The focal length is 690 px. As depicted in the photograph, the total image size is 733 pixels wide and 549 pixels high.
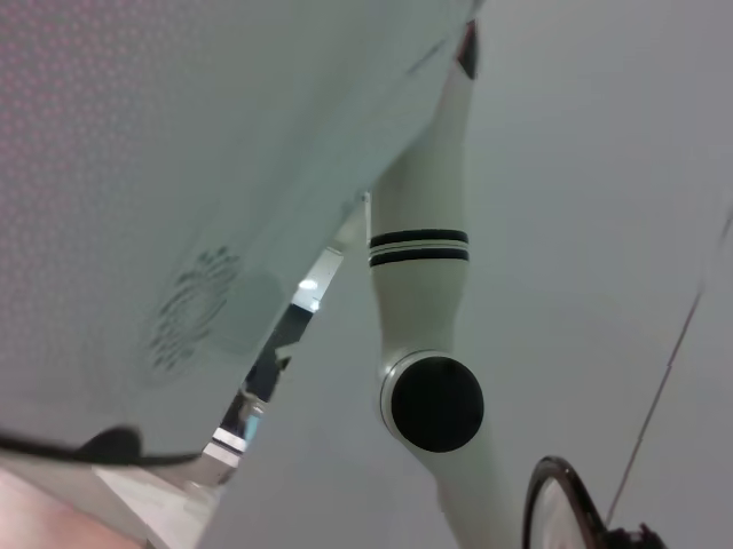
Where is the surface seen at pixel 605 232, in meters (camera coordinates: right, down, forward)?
(0.260, -0.049, 0.784)

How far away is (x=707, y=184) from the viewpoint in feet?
2.589

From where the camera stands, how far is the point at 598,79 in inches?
32.84

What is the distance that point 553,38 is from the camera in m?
0.853

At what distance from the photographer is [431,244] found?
0.447 meters

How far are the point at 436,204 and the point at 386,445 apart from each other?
369mm

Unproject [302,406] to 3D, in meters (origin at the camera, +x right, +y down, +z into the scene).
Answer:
(-0.078, 0.143, 0.759)

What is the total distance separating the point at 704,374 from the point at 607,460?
0.138m

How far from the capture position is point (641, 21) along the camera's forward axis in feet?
2.782

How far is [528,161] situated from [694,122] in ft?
0.638

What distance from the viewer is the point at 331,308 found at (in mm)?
783

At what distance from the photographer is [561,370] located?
0.748 meters

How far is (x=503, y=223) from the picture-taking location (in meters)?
0.795

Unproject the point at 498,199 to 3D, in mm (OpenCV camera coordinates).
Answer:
(144, -89, 803)

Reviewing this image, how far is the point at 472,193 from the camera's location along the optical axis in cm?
80.8

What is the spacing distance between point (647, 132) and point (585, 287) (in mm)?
204

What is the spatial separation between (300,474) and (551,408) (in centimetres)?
27.6

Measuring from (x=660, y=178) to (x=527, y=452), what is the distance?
0.345 metres
